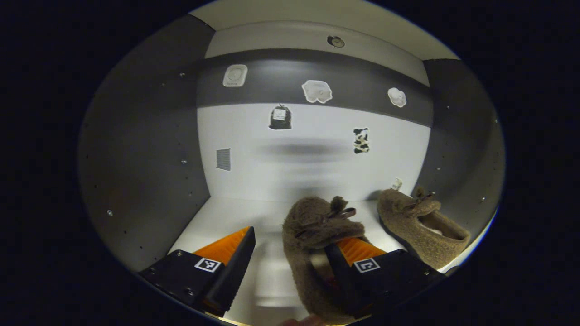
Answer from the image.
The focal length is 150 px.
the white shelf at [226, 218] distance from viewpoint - 8.9 inches
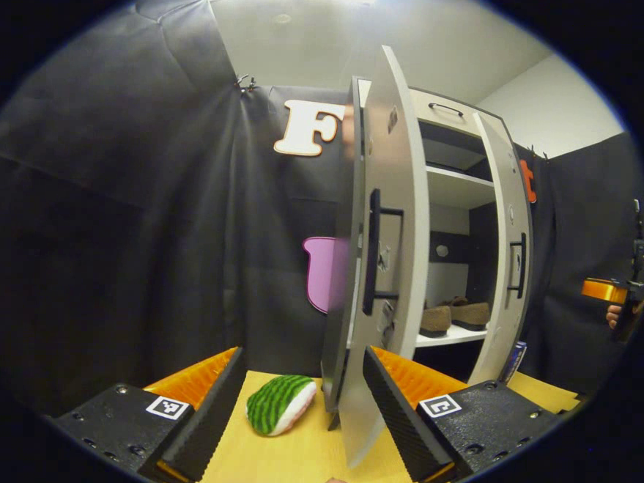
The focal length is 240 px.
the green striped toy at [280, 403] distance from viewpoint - 16.8 inches
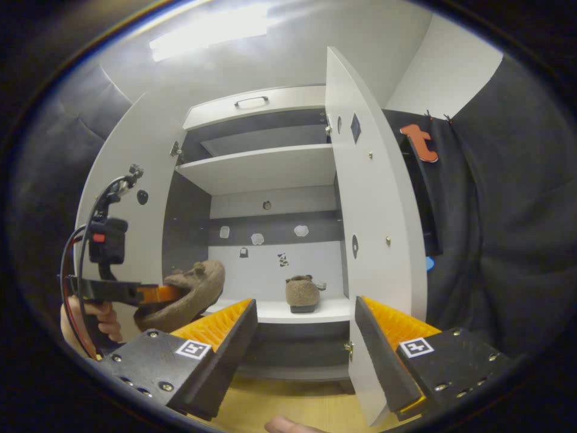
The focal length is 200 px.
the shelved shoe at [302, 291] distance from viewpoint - 14.9 inches
